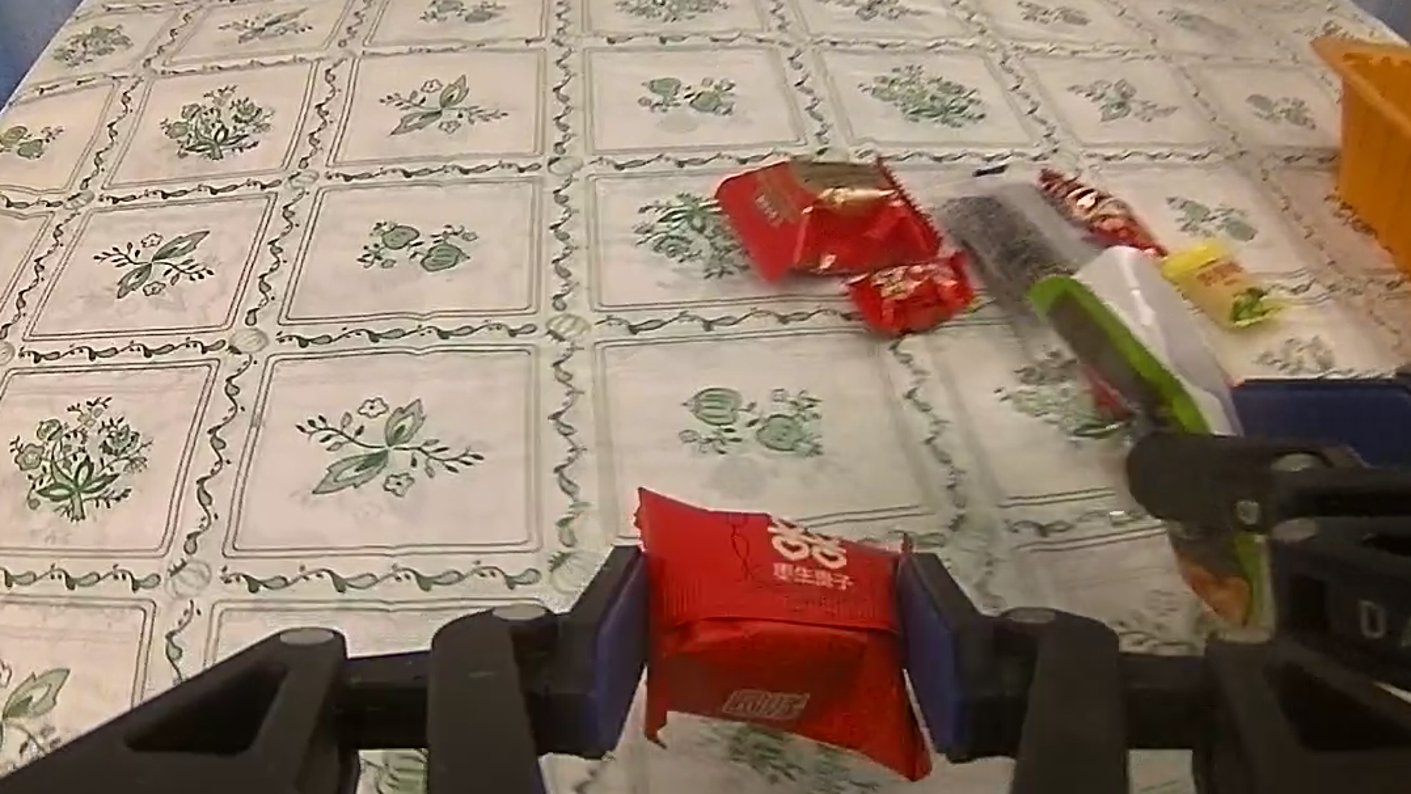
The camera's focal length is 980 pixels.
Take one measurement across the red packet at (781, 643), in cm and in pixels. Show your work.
Actual size ~ 3.2 cm
Edges: (769, 727), (800, 527)
Size in the image = sqrt((800 - 769)**2 + (727 - 527)**2) = 202 px
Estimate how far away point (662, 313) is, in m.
0.302
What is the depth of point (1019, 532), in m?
0.253
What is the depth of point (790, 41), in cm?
43.3
